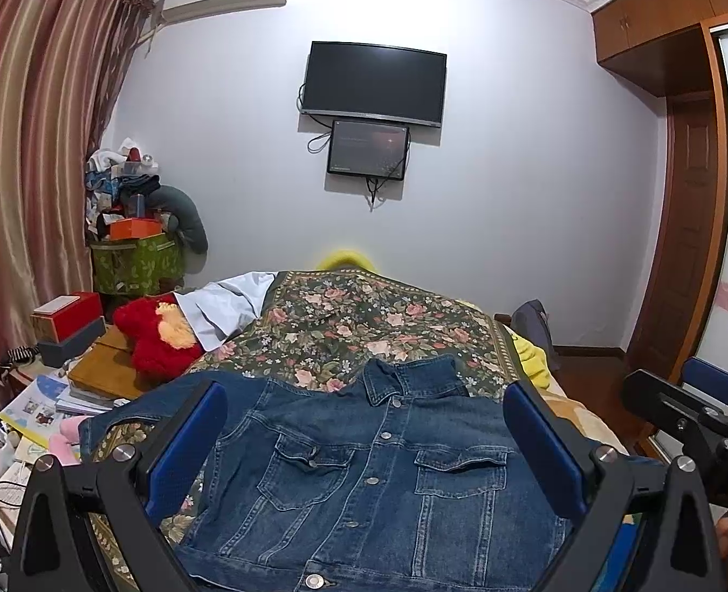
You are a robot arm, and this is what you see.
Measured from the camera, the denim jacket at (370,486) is 38.9 centimeters away.
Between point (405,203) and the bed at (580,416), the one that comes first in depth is the bed at (580,416).
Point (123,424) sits 41.2 centimeters from the camera.
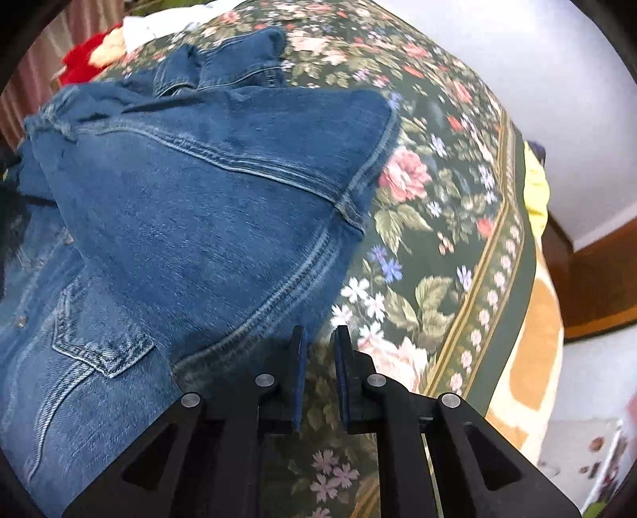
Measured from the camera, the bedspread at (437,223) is 17.9 centimeters away.
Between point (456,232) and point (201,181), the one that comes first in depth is point (201,181).
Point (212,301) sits 10.5 centimeters from the camera.
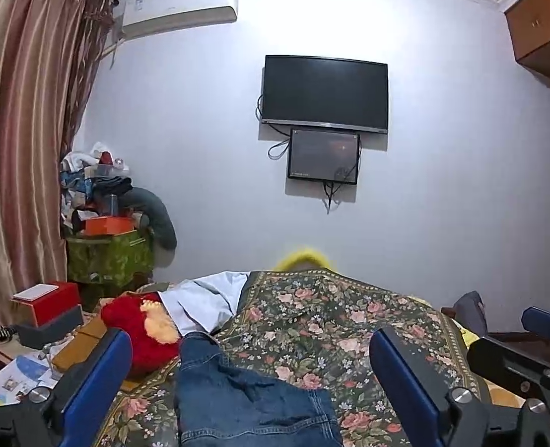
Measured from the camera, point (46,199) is 145.6 centimeters away.
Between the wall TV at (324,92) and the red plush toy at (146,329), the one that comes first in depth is the red plush toy.
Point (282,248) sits 188.1 centimeters from the camera.
